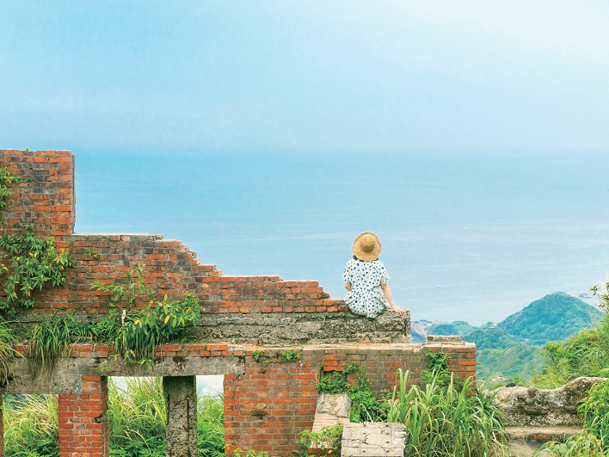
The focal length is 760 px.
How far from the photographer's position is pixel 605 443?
7769mm

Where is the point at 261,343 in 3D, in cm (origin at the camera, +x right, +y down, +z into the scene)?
(-52, 139, 920)

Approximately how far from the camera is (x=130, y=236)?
9.20m

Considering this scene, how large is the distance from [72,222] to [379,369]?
4105 millimetres

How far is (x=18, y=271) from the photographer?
9176mm

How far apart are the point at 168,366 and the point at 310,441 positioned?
7.55 feet

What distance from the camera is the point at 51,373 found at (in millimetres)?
9001

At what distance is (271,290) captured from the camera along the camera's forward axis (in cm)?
917

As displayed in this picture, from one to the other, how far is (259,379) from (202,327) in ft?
3.16

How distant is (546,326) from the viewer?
26.6 meters

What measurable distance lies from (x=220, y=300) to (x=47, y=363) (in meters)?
2.15

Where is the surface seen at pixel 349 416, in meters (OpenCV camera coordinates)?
(0.47, 1.97, 7.95)

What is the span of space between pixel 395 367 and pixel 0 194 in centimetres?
510

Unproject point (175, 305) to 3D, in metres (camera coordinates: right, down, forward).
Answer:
(-1.53, 0.91, 9.05)

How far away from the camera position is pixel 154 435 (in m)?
11.5

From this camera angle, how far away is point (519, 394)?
9.07 m

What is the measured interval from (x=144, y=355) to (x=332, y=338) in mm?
2228

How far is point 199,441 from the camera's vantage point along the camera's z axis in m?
11.0
